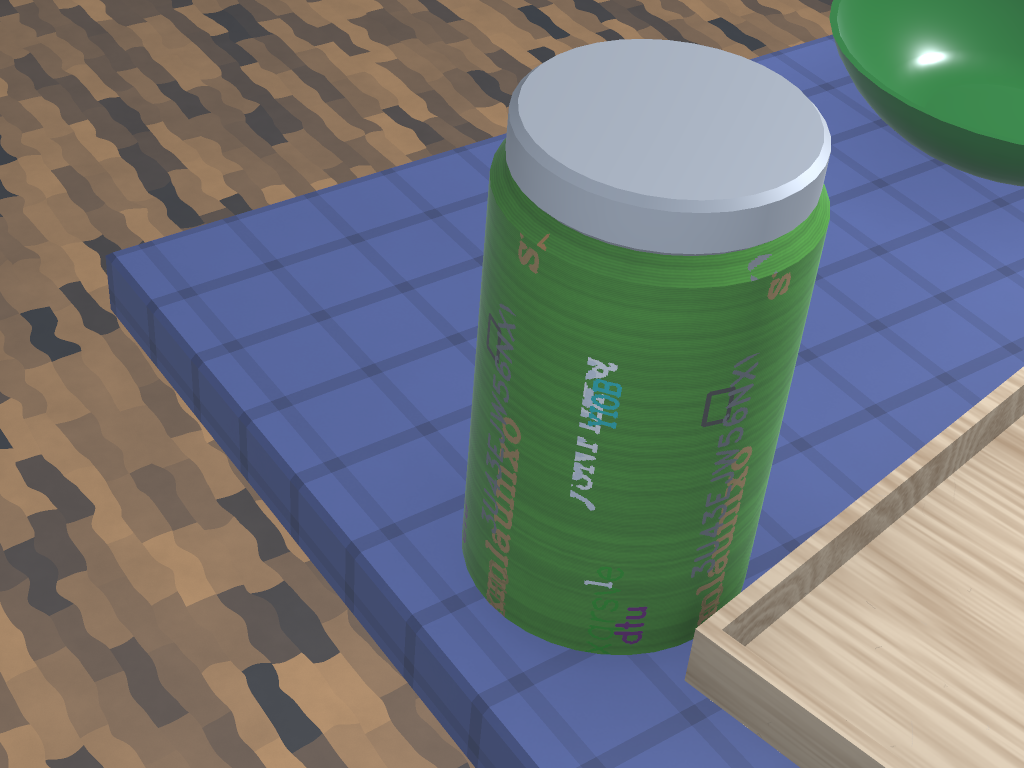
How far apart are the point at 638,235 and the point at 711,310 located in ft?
0.084

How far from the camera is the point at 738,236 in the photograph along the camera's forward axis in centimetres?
37.3

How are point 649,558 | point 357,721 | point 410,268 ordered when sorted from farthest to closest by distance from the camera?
point 357,721
point 410,268
point 649,558

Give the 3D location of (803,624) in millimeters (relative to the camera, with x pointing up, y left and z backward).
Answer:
(-67, -81, -469)

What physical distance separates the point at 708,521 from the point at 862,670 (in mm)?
69

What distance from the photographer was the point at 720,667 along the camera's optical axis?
17.32 inches

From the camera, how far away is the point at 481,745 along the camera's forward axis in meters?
0.452

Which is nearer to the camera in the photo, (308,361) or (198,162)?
(308,361)

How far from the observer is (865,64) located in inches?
27.29

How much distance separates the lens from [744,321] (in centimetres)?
38.6

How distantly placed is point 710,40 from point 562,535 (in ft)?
6.199

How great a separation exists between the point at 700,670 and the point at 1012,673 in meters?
0.088

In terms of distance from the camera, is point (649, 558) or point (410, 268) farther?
point (410, 268)

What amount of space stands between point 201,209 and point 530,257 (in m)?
1.512

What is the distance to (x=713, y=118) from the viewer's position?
0.393m

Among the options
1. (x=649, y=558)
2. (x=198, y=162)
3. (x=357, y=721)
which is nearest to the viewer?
(x=649, y=558)

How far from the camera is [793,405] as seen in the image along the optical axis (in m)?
0.550

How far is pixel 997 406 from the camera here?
1.709 feet

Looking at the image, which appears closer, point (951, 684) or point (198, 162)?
point (951, 684)

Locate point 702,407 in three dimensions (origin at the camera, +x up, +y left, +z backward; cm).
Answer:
(-0.6, -4.5, -40.0)

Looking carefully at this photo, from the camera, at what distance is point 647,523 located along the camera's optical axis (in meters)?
0.422

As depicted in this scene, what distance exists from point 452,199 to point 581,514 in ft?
0.761

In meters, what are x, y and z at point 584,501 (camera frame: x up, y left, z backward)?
(-0.029, -0.018, -0.420)
